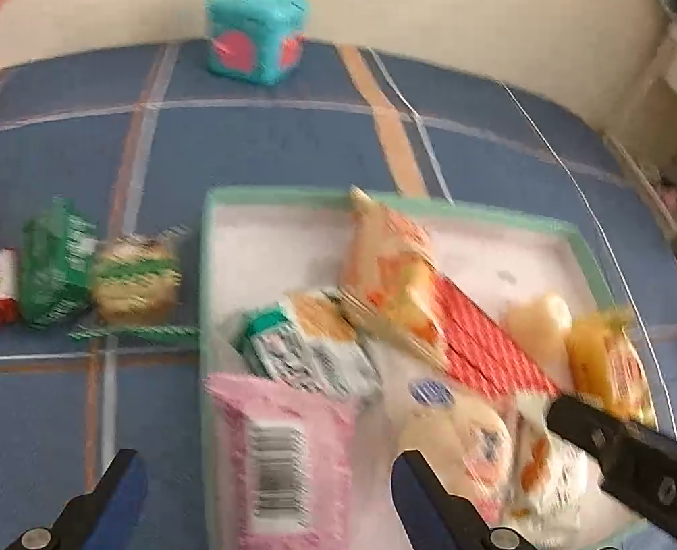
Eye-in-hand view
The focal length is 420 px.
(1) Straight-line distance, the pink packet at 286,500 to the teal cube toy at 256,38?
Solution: A string stretched from the pink packet at 286,500 to the teal cube toy at 256,38 would measure 13.8 inches.
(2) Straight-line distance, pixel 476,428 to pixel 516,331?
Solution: A string stretched from pixel 476,428 to pixel 516,331 would measure 4.2 inches.
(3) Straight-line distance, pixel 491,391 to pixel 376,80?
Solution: A string stretched from pixel 491,391 to pixel 376,80 would measure 13.2 inches.
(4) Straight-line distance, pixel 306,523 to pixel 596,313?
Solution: A string stretched from pixel 306,523 to pixel 596,313 would measure 10.8 inches.
